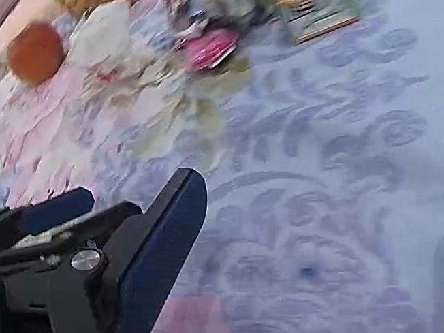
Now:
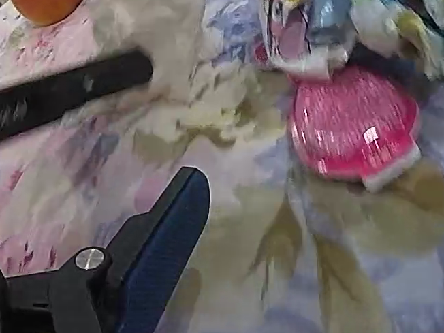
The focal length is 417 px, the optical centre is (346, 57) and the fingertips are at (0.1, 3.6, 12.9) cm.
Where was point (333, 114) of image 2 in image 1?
[200, 46]
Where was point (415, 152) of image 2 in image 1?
[232, 49]
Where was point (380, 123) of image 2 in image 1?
[218, 42]
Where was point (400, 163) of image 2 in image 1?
[225, 54]
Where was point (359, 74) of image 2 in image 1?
[212, 29]
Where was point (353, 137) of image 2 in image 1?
[207, 51]
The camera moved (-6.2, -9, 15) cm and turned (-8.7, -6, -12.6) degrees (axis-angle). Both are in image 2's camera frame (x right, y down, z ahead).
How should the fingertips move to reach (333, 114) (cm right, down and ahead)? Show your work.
Same point in image 1: (200, 46)
Lens distortion: small
Corrected for the turn = (200, 46) rotated by (8.7, 6, 12.6) degrees = (257, -43)
Disparity in y = -43 - 114 = -157 px
Pixels from centre = -43 - 57 = -100 px
Depth = (focal length * move down - pixels from centre * move ahead) / disparity = (417 * (-9) - (-100) * 15) / (-157) = (-3753 - (-1500)) / (-157) = -2253 / (-157) = 14.4 cm
Right of the camera = (x - centre x) * depth / focal length = (333 - 346) * 14.4 / 417 = -0.4 cm
Down from the camera = (y - centre y) * depth / focal length = (114 - 57) * 14.4 / 417 = 2.0 cm
Offset = (right, down, depth) - fingertips = (-0.4, 2.0, 14.4) - (0.1, 3.6, 12.9) = (-0.5, -1.6, 1.5) cm
Between the fingers? no
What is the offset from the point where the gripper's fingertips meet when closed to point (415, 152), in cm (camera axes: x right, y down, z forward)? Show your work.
Same point in image 1: (232, 49)
Lens distortion: small
Corrected for the turn = (232, 49) rotated by (8.7, 6, 12.6) degrees = (287, -34)
Disparity in y = -34 - 152 = -186 px
Pixels from centre = -34 - 57 = -91 px
Depth = (focal length * move down - pixels from centre * move ahead) / disparity = (417 * (-9) - (-91) * 15) / (-186) = (-3753 - (-1365)) / (-186) = -2388 / (-186) = 12.8 cm
Right of the camera = (x - centre x) * depth / focal length = (415 - 346) * 12.8 / 417 = 2.1 cm
Down from the camera = (y - centre y) * depth / focal length = (152 - 57) * 12.8 / 417 = 2.9 cm
Offset = (right, down, depth) - fingertips = (2.1, 2.9, 12.8) - (0.1, 3.6, 12.9) = (2.0, -0.7, -0.1) cm
Between the fingers? maybe
